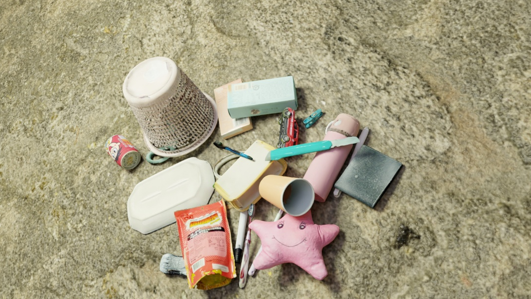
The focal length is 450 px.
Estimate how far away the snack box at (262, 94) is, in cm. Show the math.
Edges: (227, 101), (296, 92)
Actual size ≈ 17.5 cm
Apparent size = √((296 - 227)² + (101 - 92)²) = 70 px
Depth = focal length × actual size / apparent size = 450 × 17.5 / 70 = 112.5 cm
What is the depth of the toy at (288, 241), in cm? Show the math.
Edges: (249, 226), (339, 227)
Actual size ≈ 19.0 cm
Apparent size = √((339 - 249)² + (227 - 226)²) = 90 px
Depth = focal length × actual size / apparent size = 450 × 19.0 / 90 = 95.0 cm
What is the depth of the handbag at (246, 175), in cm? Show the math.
Edges: (274, 148), (224, 200)
Actual size ≈ 17.4 cm
Apparent size = √((274 - 224)² + (200 - 148)²) = 72 px
Depth = focal length × actual size / apparent size = 450 × 17.4 / 72 = 108.7 cm
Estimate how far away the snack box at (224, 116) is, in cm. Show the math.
Edges: (225, 84), (237, 134)
Actual size ≈ 13.8 cm
Apparent size = √((237 - 225)² + (134 - 84)²) = 51 px
Depth = focal length × actual size / apparent size = 450 × 13.8 / 51 = 121.8 cm
